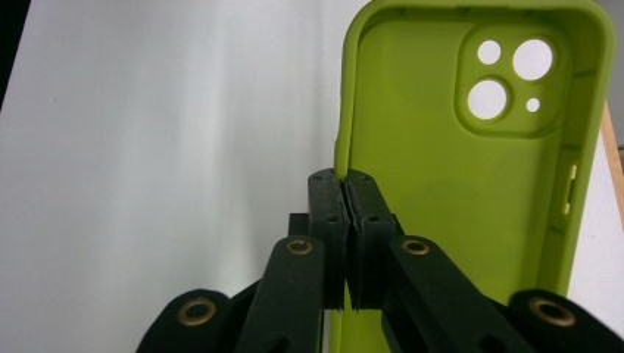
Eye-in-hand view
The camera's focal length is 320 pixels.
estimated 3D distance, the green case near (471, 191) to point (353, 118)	40 millimeters.
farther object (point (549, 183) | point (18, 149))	Point (18, 149).
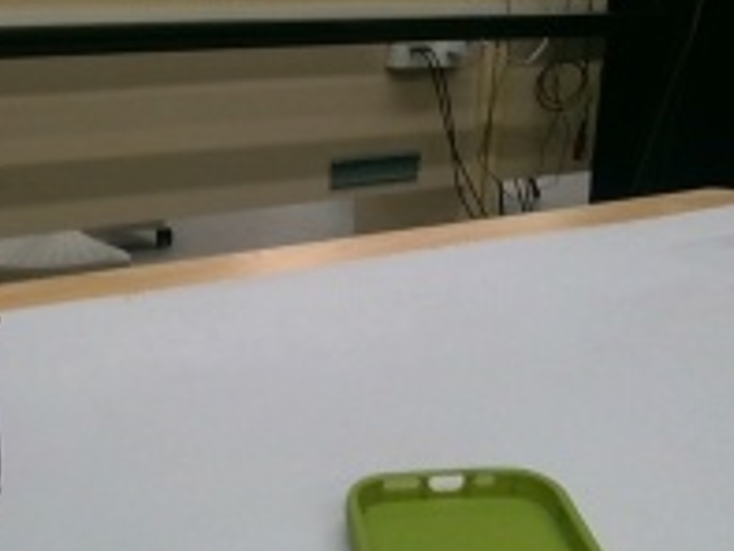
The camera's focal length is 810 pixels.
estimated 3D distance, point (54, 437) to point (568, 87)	1707 millimeters.
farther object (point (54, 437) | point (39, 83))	Point (39, 83).
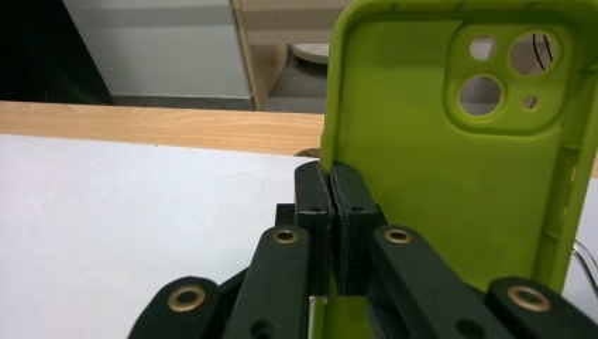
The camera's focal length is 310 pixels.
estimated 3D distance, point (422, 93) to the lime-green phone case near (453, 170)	27 millimeters.
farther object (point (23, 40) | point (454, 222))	Point (23, 40).
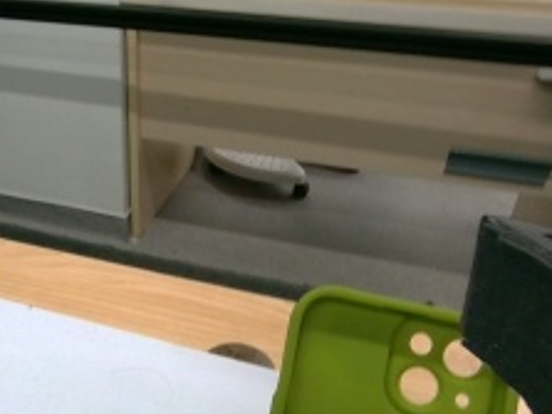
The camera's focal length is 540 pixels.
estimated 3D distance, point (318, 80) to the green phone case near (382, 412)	1149 millimeters.
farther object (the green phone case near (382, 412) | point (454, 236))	Point (454, 236).
